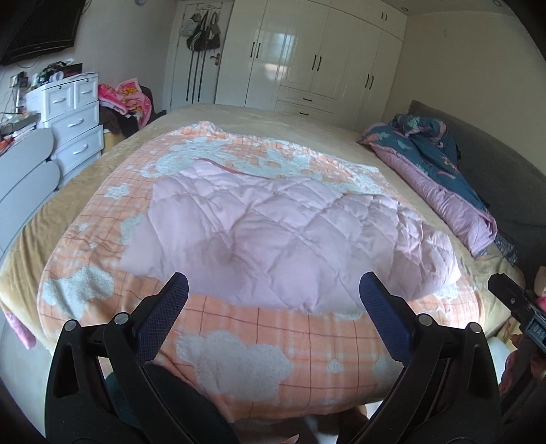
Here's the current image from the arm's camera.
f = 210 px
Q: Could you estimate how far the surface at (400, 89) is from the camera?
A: About 211.6 centimeters.
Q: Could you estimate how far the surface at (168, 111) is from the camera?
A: About 283.6 centimeters.
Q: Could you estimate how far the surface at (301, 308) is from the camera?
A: About 25.2 centimeters.
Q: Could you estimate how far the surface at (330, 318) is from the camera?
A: About 28.7 centimeters.
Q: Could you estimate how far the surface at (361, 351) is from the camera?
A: About 24.6 centimeters.
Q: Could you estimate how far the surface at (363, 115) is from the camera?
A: About 256.6 centimeters.
